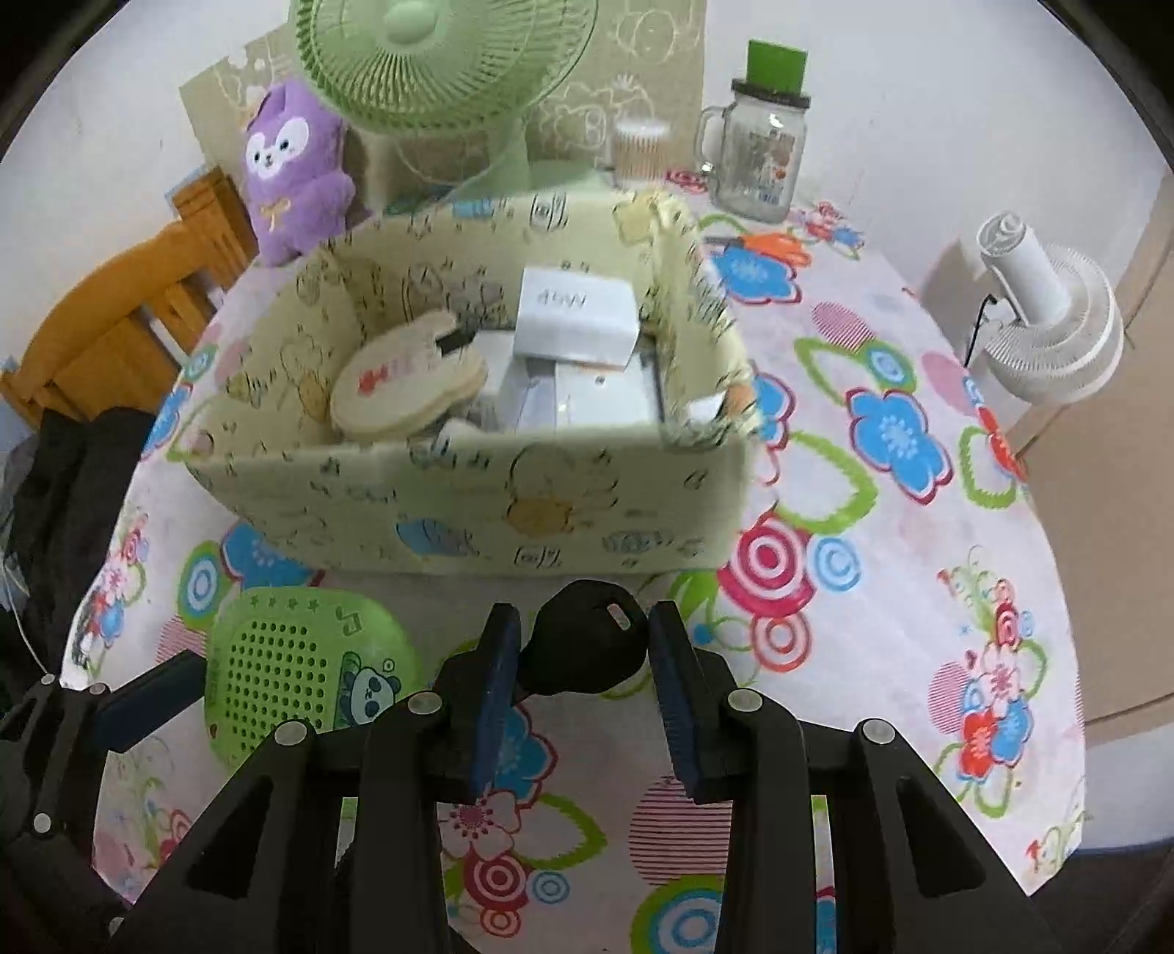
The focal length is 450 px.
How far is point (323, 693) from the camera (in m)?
0.11
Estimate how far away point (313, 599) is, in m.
0.12
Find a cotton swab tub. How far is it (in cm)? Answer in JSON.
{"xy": [640, 147], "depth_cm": 33.6}
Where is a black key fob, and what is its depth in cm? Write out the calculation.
Pixel: (587, 646)
Edges: (580, 580), (584, 694)
Apparent size = √((584 - 580)² + (694 - 580)²) = 114 px
Actual size ≈ 3.2 cm
Depth = focal length × actual size / apparent size = 450 × 3.2 / 114 = 12.6 cm
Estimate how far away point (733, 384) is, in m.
0.12
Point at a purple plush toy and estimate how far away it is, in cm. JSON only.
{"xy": [293, 169], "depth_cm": 28.2}
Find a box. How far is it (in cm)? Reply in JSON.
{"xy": [478, 529], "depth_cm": 14.5}
